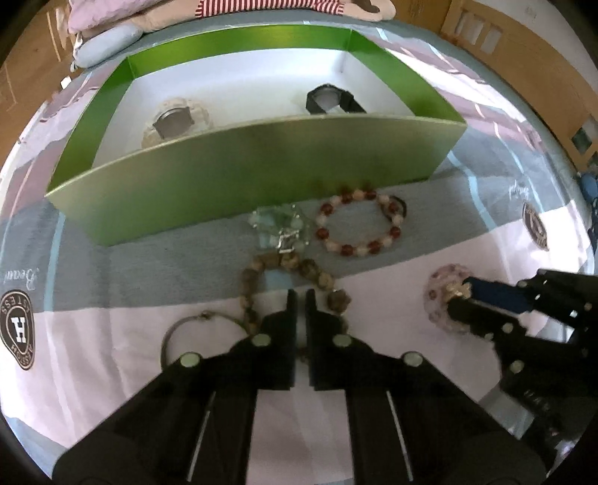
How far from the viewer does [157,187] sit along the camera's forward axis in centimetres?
10.0

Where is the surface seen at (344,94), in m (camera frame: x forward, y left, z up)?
(0.185, -0.043, 0.136)

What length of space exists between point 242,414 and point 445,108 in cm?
21.5

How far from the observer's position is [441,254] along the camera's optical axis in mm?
152

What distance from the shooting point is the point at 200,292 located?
126mm

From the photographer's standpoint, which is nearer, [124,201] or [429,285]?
[124,201]

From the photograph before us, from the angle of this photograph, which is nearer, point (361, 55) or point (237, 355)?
point (237, 355)

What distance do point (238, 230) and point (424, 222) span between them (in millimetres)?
139

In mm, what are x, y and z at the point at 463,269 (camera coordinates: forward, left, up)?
(148, -131, -26)

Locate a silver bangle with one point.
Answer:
(180, 322)

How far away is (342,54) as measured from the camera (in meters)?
0.22

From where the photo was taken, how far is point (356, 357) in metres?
0.07

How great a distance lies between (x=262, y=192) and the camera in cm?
13.5

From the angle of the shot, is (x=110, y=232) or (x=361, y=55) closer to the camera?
(x=110, y=232)

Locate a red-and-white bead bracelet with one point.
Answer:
[322, 233]

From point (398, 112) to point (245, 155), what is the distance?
0.17 m

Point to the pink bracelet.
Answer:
[440, 276]

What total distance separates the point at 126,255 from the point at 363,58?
30.5cm

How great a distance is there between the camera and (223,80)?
0.22 meters

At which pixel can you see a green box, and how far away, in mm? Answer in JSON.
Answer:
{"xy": [261, 171], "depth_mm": 117}

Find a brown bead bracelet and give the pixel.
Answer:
[325, 279]

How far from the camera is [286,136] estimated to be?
9.9 cm
